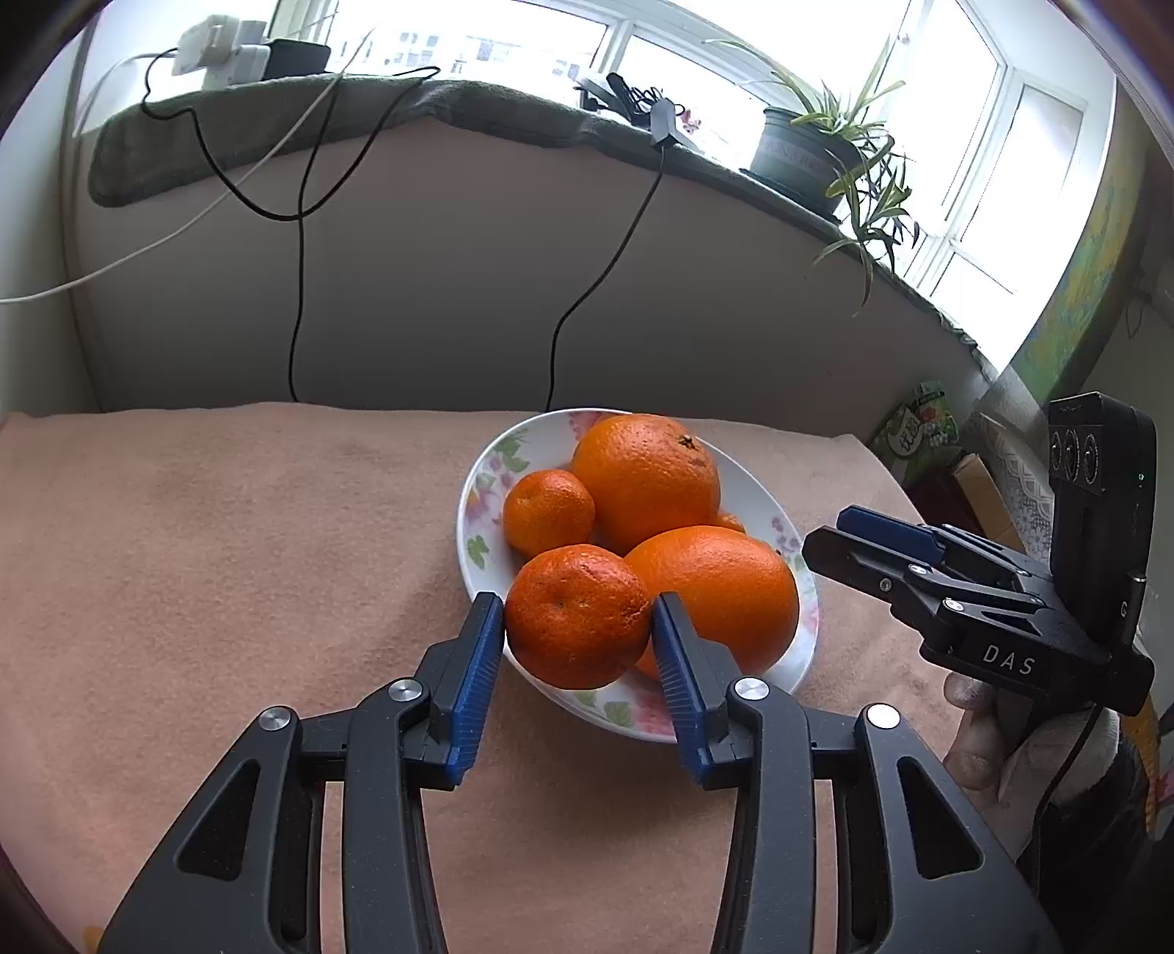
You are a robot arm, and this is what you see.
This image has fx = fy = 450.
For the potted plant to be deleted by the crop, which half of the frame should be trimmed off, left or right? Answer: right
If a plate must go to the right of both the mandarin at (577,615) and the potted plant in the image, which one must it go beside, the mandarin at (577,615) or the potted plant? Answer: the potted plant
Does the pink cloth at (219,558) come before or after the image centre in a left-to-right scan? Answer: before
Viewing this photo on a small screen that starts at the top and scrolls down, which of the potted plant or the mandarin at (577,615) comes into view last? Answer: the mandarin
